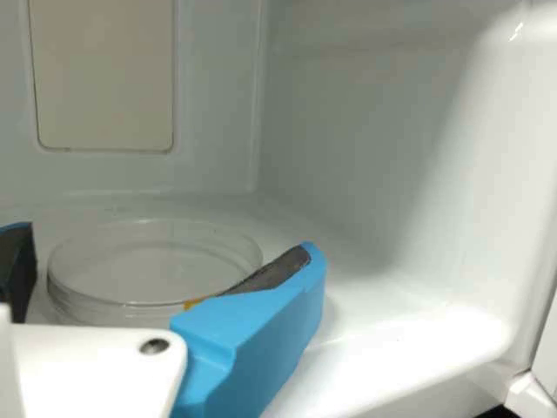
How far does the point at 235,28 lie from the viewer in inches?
12.61

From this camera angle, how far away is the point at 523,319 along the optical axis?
173mm

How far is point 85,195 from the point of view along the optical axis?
31.7 cm

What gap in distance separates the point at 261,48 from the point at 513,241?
0.249 metres

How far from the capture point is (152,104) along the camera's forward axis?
0.315 m

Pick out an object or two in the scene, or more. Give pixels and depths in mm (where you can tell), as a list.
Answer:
- incubator floor [374, 366]: 156 mm
- petri dish [156, 261]

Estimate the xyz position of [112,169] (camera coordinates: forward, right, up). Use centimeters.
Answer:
(32.1, -13.5, 3.2)

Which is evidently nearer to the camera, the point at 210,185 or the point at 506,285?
the point at 506,285

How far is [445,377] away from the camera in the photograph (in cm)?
15.6

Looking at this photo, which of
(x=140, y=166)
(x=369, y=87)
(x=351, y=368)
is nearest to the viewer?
(x=351, y=368)

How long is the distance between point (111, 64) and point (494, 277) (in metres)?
0.287

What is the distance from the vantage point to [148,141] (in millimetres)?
323

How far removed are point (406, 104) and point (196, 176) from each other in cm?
19.5

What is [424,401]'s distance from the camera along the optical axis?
0.152 metres

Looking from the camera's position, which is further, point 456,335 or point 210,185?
point 210,185

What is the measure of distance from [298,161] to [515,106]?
0.577 ft

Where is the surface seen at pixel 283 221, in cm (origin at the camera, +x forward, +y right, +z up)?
(30.5, 0.4, -1.0)

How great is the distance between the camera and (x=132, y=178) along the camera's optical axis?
329mm
